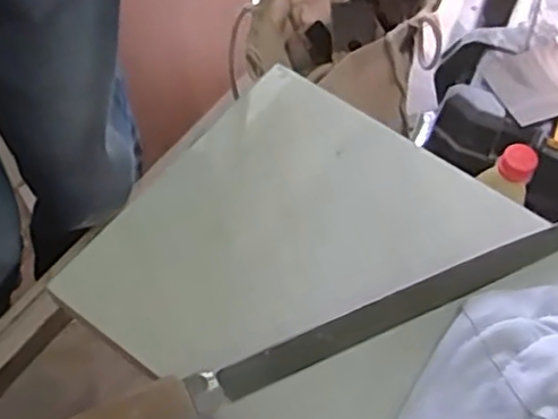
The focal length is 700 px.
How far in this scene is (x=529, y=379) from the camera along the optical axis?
32.3cm

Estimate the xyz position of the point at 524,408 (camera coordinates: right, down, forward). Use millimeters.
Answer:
(112, 92, 317)

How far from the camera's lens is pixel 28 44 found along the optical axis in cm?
54.7

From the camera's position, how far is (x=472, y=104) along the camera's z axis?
2.440 ft

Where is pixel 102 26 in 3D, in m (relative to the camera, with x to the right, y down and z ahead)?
(-0.143, -0.146, 0.578)

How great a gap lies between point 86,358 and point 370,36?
47.5cm

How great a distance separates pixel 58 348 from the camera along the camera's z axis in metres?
0.664

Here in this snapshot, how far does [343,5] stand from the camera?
799 millimetres

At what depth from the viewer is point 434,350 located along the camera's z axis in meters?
0.337

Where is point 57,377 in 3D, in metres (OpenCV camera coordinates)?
(-0.211, 0.161, 0.655)

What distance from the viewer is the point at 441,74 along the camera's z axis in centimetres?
87.0

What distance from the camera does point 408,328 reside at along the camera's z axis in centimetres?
34.9

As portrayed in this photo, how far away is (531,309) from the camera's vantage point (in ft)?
1.141

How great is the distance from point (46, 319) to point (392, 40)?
42.8cm
